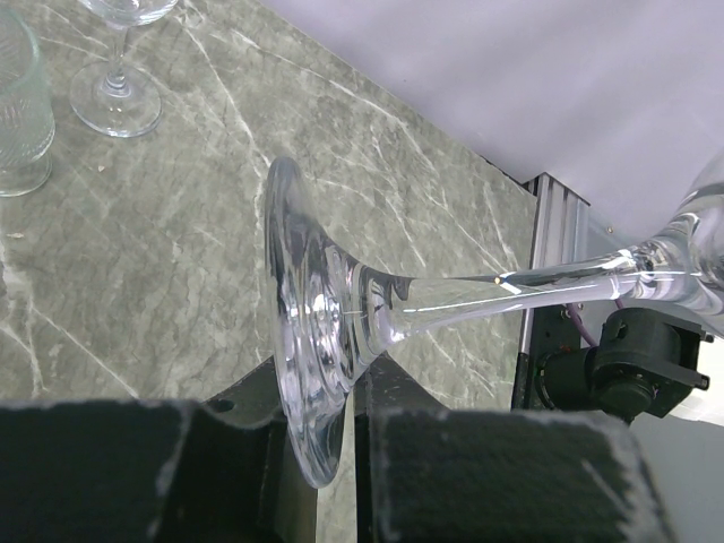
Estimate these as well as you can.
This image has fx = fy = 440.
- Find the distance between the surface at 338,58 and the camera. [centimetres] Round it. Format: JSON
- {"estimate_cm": 50}
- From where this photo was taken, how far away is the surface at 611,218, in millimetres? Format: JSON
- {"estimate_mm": 653}
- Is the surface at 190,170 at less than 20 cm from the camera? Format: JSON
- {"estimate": false}
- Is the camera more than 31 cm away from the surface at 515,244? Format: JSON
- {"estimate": true}
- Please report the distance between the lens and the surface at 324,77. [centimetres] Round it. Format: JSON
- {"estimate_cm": 48}
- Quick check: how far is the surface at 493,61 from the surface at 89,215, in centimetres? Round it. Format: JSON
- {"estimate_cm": 44}
